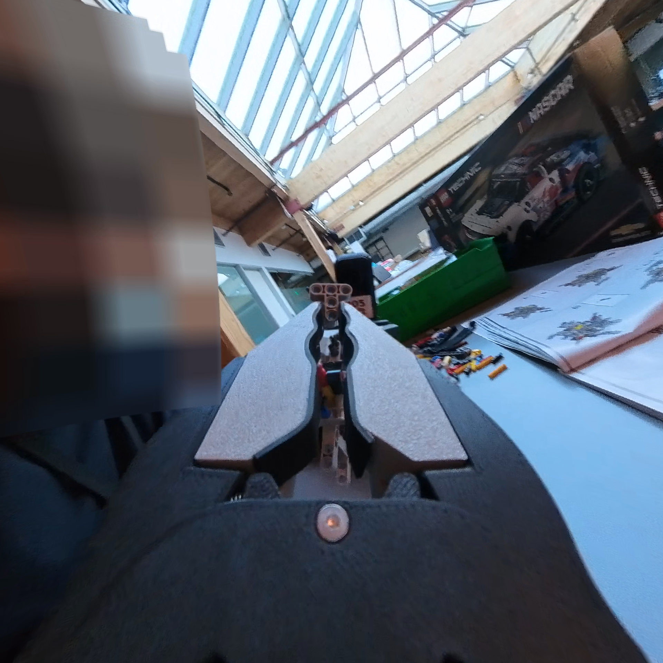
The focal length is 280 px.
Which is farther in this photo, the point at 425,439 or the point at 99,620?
the point at 425,439

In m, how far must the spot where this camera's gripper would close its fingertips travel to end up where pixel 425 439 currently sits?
0.10

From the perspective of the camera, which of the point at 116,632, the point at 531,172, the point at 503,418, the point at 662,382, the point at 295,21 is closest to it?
the point at 116,632

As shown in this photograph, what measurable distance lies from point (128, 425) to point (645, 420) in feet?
1.50

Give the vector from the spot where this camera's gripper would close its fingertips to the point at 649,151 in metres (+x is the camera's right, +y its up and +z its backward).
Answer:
(0.406, 0.216, -0.202)

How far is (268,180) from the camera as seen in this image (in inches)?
174.18

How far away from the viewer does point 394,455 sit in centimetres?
6.6

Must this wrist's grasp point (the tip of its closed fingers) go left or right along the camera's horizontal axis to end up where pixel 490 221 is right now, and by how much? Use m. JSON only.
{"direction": "right", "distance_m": 0.351}

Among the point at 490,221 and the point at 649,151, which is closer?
the point at 649,151

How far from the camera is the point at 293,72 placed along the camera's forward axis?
14.825 ft

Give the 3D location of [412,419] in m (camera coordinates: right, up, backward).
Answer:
(0.021, -0.024, -0.074)

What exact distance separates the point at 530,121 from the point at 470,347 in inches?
14.26

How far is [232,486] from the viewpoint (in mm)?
59

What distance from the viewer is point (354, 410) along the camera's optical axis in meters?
0.08

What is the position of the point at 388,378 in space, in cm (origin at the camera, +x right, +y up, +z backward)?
(1.8, -1.5, -8.7)

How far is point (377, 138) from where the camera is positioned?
15.846ft

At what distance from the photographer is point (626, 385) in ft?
0.61

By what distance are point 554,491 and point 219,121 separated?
4.51 m

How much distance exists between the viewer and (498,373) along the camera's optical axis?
0.974 ft

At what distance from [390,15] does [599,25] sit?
148.29 inches

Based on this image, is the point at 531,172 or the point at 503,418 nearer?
the point at 503,418

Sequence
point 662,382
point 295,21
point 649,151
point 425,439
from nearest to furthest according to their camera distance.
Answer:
point 425,439 → point 662,382 → point 649,151 → point 295,21

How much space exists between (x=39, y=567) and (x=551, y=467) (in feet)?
1.25

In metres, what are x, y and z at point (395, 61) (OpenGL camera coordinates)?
(1.036, 4.336, -4.475)

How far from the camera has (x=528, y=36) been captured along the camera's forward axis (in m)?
4.12

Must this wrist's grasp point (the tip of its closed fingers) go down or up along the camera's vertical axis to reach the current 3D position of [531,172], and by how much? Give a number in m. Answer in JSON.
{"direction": "up", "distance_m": 0.256}

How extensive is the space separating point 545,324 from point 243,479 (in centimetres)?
36.5
